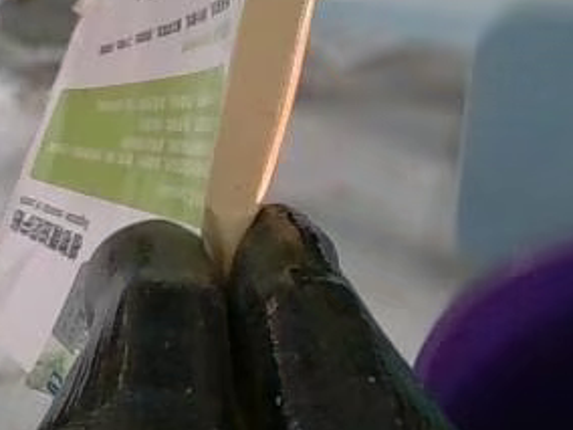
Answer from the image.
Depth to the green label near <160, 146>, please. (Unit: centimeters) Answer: 11.8
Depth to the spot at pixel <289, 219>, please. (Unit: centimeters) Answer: 9.0
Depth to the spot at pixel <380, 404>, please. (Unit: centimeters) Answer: 6.4
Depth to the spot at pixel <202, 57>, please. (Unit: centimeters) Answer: 10.8
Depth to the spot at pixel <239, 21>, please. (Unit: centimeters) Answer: 9.7
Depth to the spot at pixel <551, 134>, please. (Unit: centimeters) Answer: 50.7
